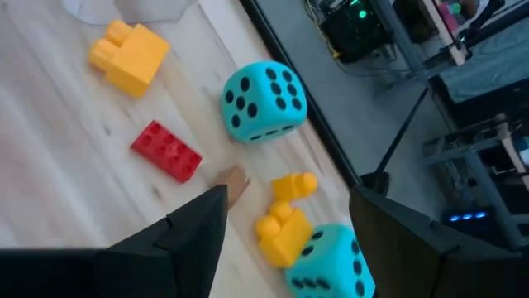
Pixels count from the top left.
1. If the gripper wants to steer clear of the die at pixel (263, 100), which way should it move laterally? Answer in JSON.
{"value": "right"}
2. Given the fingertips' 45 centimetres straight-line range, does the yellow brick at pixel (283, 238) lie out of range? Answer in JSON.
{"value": false}
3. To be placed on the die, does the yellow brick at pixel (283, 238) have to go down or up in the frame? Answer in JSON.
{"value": "up"}
